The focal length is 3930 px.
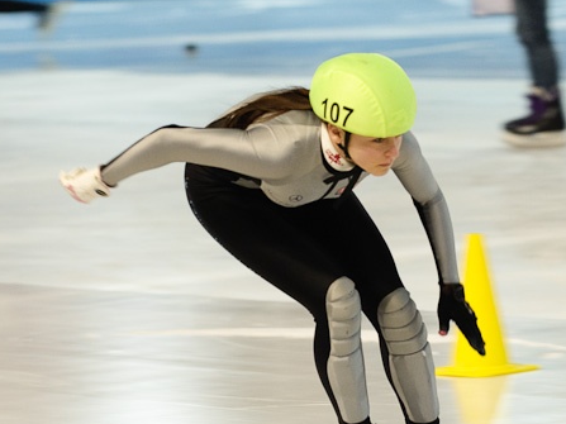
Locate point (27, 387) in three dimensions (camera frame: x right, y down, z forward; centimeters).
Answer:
(-82, 56, 1260)

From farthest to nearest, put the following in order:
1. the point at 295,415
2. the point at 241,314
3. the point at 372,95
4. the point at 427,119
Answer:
the point at 427,119
the point at 241,314
the point at 295,415
the point at 372,95

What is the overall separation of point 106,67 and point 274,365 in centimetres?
2616

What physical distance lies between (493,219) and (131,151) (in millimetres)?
9276

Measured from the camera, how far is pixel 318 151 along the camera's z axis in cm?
962

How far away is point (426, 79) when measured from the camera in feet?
110

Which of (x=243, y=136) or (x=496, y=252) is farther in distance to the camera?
(x=496, y=252)

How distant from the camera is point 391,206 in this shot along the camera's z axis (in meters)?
20.1

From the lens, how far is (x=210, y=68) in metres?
36.9

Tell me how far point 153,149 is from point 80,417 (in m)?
2.33

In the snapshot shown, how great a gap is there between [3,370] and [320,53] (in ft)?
83.6

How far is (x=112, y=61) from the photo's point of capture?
133 feet

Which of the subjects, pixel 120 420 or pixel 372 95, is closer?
pixel 372 95

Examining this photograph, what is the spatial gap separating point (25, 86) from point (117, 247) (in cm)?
1771

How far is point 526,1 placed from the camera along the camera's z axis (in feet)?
76.0

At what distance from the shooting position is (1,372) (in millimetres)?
13091

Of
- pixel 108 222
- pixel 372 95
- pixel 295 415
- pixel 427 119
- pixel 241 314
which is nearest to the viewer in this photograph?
pixel 372 95

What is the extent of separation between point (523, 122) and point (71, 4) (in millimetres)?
39454

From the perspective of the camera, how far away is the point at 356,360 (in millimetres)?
9565

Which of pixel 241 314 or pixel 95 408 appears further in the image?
pixel 241 314

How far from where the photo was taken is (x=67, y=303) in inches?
610

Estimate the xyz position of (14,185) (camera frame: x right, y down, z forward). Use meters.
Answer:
(-1.56, -0.15, 22.89)

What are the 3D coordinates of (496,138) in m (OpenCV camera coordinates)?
(1.38, -0.47, 25.26)
